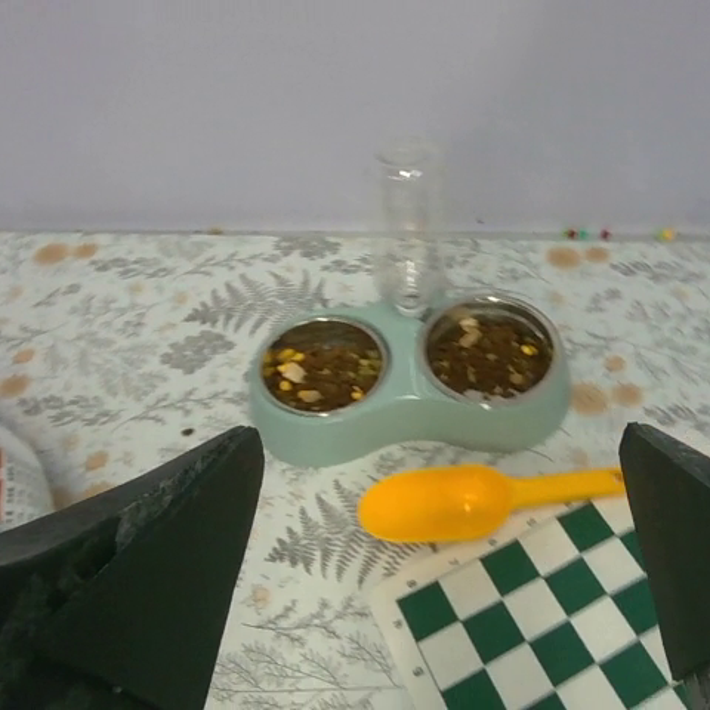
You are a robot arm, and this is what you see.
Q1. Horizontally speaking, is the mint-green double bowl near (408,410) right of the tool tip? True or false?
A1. false

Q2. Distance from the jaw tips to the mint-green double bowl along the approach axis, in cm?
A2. 25.0 cm

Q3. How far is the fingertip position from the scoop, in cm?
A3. 37.1 cm

